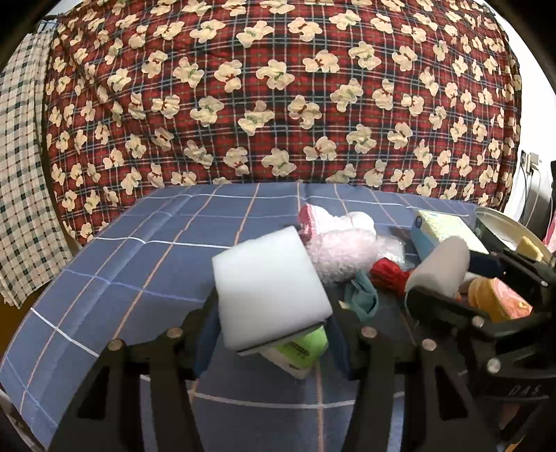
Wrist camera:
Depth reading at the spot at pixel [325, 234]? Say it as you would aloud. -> Eighteen centimetres
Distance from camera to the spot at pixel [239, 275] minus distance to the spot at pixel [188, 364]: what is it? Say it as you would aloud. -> Five centimetres
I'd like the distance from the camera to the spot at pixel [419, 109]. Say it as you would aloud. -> Thirty-six centimetres
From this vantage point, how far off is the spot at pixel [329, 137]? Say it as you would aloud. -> Forty-two centimetres
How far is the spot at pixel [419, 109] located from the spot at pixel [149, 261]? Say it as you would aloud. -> Sixty-four centimetres
